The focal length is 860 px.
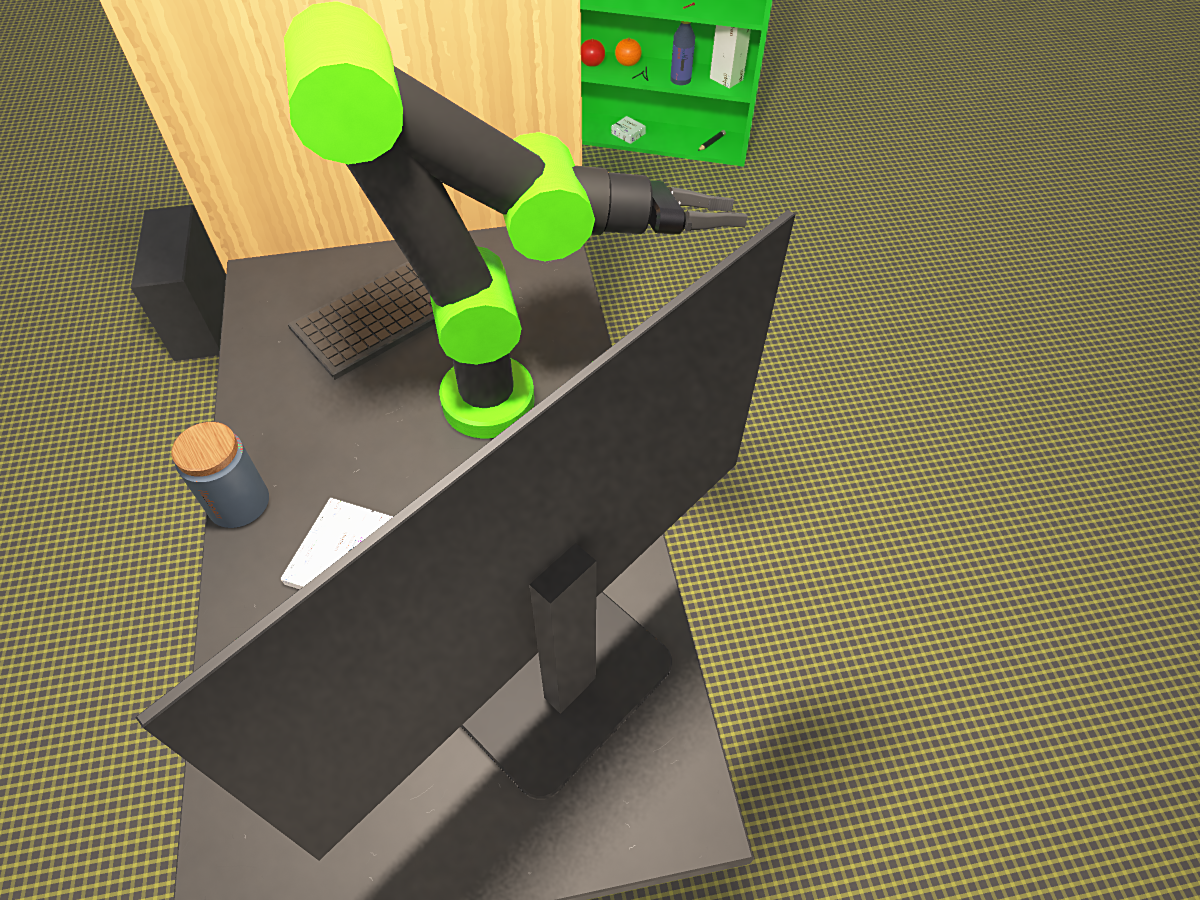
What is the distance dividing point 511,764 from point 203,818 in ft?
1.030

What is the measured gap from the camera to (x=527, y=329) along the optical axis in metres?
1.268

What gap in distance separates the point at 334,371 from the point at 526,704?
555 mm

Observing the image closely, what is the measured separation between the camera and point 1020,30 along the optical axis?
10.488 ft

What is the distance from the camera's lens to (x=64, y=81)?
9.695 feet

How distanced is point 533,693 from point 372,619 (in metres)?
0.419

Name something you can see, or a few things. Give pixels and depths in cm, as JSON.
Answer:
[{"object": "monitor", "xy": [491, 585], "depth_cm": 66.1}, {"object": "keyboard", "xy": [366, 321], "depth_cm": 125.2}]

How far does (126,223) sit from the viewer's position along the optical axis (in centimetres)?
252.2

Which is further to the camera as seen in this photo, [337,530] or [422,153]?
[337,530]

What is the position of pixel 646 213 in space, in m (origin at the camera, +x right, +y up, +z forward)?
(0.053, 0.267, 0.967)

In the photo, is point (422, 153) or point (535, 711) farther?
point (535, 711)

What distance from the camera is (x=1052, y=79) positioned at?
9.858 ft

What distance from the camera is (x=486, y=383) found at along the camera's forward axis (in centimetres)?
109.6

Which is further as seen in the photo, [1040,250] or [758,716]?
[1040,250]

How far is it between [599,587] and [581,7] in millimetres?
2076

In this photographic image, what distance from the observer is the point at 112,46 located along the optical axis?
3.088m

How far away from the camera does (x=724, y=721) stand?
5.484 ft

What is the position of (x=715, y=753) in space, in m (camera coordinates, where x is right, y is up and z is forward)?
(0.123, -0.322, 0.909)
